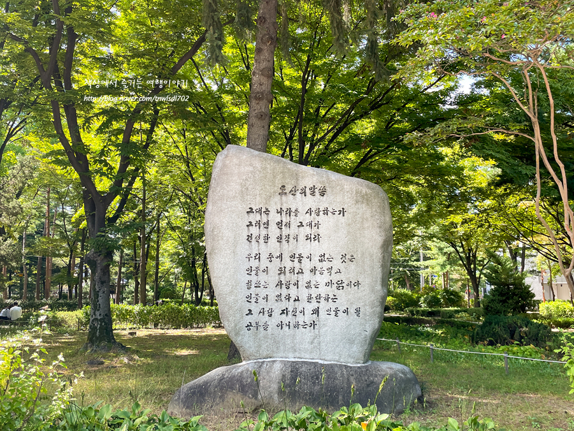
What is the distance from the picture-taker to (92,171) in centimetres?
1016

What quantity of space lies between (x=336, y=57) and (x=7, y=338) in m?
9.34

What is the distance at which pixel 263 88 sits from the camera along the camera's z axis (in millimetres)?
8491

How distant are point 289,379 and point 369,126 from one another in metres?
10.6

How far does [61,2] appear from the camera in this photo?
9.44m

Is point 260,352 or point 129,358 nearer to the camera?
point 260,352

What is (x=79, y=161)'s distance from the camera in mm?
10386

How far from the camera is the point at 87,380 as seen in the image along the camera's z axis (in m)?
7.21

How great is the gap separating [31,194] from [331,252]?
2608cm

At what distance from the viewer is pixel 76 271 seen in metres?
32.8

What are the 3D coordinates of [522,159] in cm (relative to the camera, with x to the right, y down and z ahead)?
(634, -150, 1169)

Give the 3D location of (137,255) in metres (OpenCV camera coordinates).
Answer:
(-10.09, 2.74, 29.17)

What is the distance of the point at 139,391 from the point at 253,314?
2.07 meters

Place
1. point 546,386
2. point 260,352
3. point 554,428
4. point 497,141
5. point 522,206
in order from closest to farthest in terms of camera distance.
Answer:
point 554,428 → point 260,352 → point 546,386 → point 497,141 → point 522,206

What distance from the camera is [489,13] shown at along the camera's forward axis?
618cm

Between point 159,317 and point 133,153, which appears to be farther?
point 159,317

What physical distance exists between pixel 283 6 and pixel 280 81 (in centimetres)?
260

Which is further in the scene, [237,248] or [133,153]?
[133,153]

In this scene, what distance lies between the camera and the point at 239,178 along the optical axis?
6.47 metres

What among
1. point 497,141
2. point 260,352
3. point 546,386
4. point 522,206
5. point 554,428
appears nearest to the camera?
point 554,428

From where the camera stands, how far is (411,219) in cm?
1693

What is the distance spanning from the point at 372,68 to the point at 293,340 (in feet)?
24.2

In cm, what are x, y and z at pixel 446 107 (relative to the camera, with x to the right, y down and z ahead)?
(428, -291, 1166)
